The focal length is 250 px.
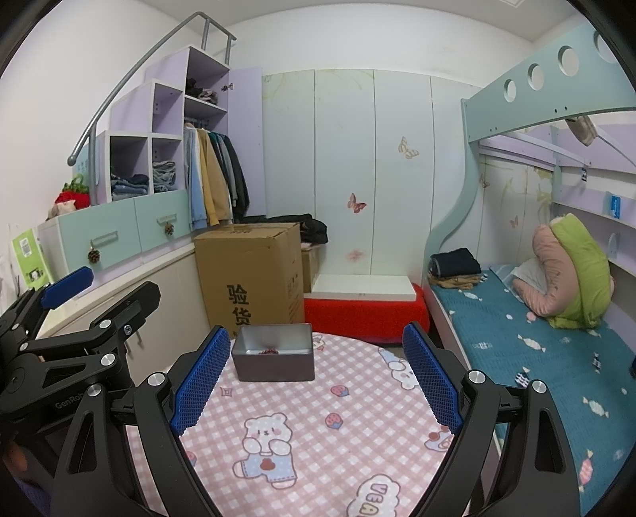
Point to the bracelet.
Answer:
[268, 351]

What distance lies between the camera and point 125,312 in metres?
0.100

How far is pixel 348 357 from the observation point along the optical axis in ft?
1.547

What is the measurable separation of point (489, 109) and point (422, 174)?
66.7 centimetres

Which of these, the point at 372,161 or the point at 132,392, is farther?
the point at 372,161

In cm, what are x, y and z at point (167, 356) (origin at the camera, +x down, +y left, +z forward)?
(41.3, 65.7, 90.9)

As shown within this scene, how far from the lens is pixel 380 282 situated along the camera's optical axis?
161.2 centimetres

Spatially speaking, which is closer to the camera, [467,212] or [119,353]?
[119,353]

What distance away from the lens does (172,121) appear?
1016mm

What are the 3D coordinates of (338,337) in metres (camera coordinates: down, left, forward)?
(0.166, -0.055, 0.539)

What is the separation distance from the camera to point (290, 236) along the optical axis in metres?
1.153

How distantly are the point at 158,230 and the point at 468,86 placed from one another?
2153 mm

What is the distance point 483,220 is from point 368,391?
163.2 centimetres

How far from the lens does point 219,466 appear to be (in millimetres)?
235

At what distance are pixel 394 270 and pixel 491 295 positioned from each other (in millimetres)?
722

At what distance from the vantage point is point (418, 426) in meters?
0.292

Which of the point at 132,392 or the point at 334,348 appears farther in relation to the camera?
the point at 334,348

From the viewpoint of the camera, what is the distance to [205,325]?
1.207m
